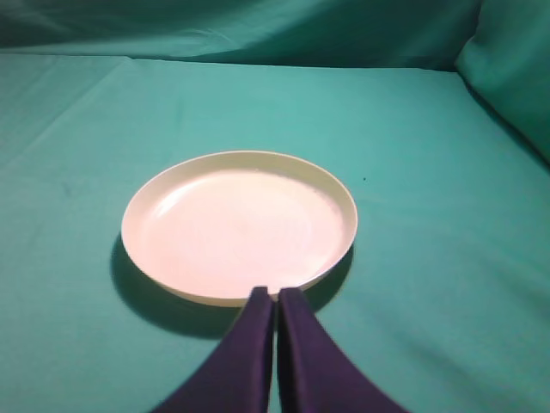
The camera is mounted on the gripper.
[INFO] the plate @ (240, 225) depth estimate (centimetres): 35.4
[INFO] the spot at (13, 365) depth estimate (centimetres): 25.6
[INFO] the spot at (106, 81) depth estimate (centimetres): 59.2
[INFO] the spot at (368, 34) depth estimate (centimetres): 61.6
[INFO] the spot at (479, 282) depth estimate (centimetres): 30.9
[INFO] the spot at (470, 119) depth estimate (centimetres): 50.6
